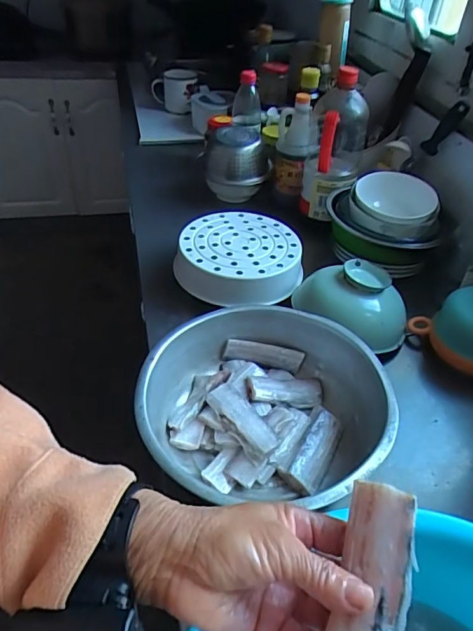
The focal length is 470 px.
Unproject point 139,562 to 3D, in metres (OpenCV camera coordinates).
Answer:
(-0.051, 0.131, 0.248)

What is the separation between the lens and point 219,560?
24.0 centimetres

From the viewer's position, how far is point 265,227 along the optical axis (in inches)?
31.59

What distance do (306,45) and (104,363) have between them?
165.9cm

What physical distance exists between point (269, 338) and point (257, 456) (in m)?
0.165

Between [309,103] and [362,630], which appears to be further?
[309,103]

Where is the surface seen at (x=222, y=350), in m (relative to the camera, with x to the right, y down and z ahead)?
(-0.019, 0.047, 0.625)

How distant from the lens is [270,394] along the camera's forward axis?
0.580 m

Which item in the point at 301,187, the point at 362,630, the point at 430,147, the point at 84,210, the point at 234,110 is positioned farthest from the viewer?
the point at 84,210

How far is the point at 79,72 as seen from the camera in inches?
71.72

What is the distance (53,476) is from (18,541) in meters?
0.036

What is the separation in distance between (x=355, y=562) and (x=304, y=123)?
825mm

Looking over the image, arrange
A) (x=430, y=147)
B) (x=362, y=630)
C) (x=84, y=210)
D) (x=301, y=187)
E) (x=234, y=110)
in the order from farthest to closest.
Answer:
(x=84, y=210), (x=234, y=110), (x=301, y=187), (x=430, y=147), (x=362, y=630)

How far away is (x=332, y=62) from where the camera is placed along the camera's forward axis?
1040mm

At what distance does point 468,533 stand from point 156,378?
1.136ft

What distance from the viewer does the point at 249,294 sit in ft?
2.338

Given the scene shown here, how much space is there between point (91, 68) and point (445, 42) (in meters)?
1.454

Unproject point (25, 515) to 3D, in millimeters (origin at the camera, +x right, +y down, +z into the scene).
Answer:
(-109, 103, 241)

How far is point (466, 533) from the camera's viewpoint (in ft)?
1.220

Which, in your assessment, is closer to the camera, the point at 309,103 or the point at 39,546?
the point at 39,546

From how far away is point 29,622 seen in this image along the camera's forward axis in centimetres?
23.4

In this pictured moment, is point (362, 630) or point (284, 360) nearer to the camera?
point (362, 630)

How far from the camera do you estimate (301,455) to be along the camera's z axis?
0.527 metres
